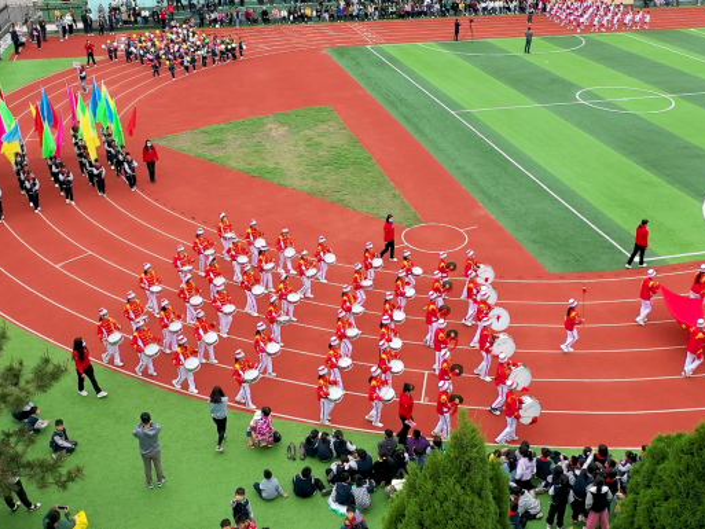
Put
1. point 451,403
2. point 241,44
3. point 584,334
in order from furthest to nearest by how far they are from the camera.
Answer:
point 241,44, point 584,334, point 451,403

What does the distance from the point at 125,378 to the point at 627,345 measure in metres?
12.5

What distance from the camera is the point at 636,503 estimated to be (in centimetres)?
855

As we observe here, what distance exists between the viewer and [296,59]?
156ft

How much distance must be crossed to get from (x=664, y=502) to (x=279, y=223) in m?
20.3

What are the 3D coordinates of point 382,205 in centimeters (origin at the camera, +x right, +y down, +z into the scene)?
(107, -208, 2848)

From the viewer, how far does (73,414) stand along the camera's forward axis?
1810 centimetres

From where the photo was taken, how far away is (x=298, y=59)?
47.5m

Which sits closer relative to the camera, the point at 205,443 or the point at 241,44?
the point at 205,443

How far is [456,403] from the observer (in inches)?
670

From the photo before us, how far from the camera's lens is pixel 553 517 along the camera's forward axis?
47.8 feet

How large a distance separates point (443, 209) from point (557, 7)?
114 ft

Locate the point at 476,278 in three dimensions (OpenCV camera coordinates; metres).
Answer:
(3.32, 0.37, 21.65)

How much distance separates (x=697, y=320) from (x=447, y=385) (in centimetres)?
697

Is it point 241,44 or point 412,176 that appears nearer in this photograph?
point 412,176

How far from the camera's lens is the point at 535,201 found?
28.6 m

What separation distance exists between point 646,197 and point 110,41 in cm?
3300

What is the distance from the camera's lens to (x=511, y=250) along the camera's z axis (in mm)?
25181

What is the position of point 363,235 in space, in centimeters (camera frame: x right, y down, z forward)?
(36, -94, 2629)

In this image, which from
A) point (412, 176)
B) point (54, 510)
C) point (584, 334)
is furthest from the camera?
point (412, 176)

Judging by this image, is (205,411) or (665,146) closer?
(205,411)

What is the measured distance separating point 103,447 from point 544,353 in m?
10.6

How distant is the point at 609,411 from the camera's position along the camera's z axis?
18206mm
